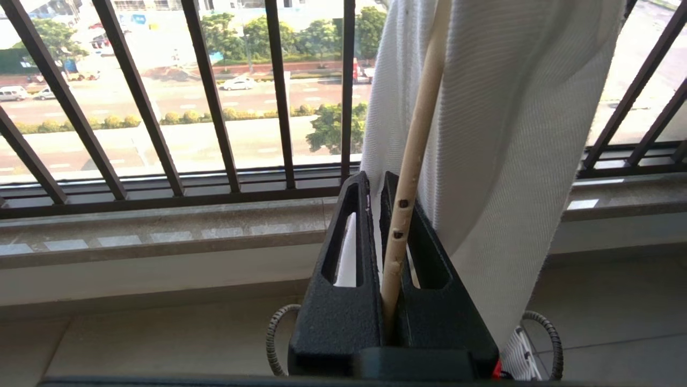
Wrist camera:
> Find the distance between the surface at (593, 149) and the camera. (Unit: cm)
92.5
